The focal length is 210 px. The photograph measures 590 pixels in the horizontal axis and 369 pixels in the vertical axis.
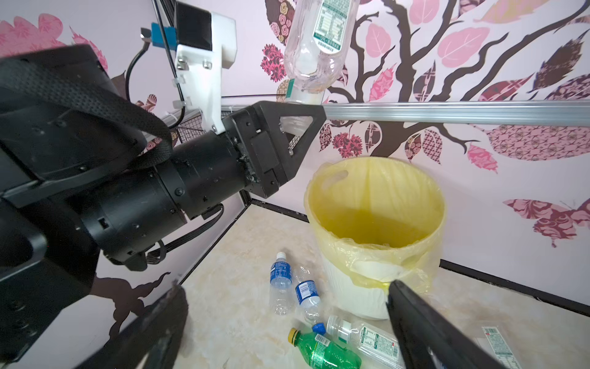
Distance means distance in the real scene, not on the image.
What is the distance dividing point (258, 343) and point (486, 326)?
50.0 cm

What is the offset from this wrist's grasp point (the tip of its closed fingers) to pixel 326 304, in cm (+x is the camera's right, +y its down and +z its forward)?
(11.1, 27.9, 47.0)

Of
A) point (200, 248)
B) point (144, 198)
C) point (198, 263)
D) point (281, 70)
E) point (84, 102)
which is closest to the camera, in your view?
point (84, 102)

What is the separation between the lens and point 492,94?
37.0cm

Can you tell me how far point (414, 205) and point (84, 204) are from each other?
56.5 cm

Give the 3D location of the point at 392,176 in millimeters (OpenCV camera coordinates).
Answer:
(265, 4, 515)

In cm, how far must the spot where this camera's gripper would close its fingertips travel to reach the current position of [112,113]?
11.5

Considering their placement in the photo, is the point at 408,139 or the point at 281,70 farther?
the point at 281,70

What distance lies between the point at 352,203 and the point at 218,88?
51.7 cm

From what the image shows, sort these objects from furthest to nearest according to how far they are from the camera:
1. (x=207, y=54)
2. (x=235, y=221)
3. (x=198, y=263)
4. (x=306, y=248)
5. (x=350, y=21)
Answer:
1. (x=235, y=221)
2. (x=198, y=263)
3. (x=306, y=248)
4. (x=350, y=21)
5. (x=207, y=54)

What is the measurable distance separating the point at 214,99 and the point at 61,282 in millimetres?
143

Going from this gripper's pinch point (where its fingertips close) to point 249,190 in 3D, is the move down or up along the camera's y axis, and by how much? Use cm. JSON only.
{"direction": "up", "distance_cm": 3.8}

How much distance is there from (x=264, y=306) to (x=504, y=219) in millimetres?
637

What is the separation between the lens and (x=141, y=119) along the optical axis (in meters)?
0.110

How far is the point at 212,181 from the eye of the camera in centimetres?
16.0

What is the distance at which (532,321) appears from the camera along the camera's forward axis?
0.455m

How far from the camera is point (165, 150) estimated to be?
0.140 metres

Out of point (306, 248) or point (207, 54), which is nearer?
point (207, 54)

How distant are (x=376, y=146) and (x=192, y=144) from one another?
1.622ft

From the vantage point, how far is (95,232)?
129mm

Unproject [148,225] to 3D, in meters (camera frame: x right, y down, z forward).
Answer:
(-0.095, 0.033, 0.144)

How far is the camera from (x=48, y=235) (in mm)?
118

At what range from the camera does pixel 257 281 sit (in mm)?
654

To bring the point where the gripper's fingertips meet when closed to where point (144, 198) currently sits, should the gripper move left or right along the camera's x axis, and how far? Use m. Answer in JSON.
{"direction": "left", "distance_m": 0.095}

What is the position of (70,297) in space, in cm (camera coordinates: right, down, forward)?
(-12.9, 6.9, 12.4)

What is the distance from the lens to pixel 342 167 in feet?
1.770

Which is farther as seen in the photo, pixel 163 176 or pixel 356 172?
pixel 356 172
